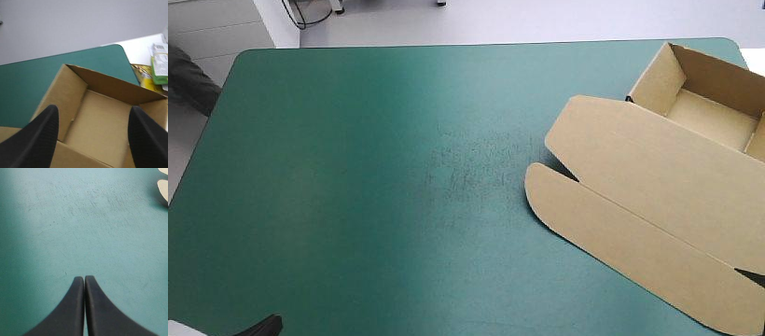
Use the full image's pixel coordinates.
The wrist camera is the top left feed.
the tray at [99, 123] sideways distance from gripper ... Right 21 millimetres
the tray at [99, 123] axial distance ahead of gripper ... 339 millimetres
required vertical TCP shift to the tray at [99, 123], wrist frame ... Down 259 millimetres
